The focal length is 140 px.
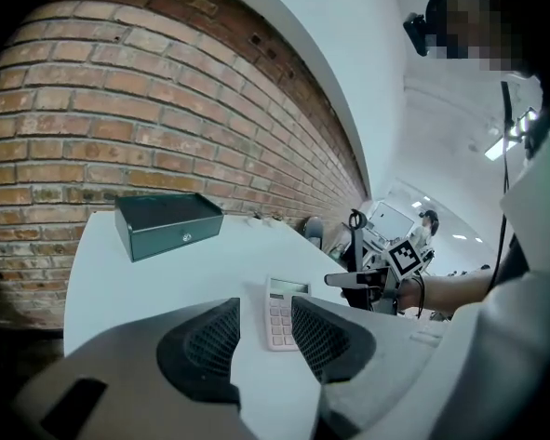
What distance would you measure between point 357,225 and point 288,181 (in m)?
0.703

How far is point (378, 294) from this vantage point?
237 millimetres

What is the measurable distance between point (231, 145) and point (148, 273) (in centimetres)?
44.1

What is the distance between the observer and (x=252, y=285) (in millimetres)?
302

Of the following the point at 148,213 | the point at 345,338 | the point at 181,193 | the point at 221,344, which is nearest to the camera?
the point at 345,338

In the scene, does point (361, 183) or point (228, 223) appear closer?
point (228, 223)

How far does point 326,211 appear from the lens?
1.428 metres

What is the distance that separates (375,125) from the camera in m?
0.865

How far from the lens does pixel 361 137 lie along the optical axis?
0.784 m

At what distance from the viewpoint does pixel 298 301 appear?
101 millimetres

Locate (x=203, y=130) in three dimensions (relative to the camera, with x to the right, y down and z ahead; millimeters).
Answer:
(-211, -270, 355)

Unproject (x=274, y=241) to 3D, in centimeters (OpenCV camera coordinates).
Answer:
(-0.3, 8.3, 54.3)

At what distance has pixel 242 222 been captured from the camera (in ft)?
1.850

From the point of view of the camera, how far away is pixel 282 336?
203mm

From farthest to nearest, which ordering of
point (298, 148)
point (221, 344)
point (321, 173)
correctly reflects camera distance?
1. point (321, 173)
2. point (298, 148)
3. point (221, 344)

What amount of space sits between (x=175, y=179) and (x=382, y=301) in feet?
1.986

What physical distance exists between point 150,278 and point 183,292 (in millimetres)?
69

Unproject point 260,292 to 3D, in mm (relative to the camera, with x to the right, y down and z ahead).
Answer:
(-32, 163, 292)

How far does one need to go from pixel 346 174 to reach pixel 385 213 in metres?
3.548

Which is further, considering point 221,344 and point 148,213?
point 148,213

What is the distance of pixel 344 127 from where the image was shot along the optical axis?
75.8 centimetres

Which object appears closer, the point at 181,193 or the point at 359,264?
the point at 181,193

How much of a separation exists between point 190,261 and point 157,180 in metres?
0.267
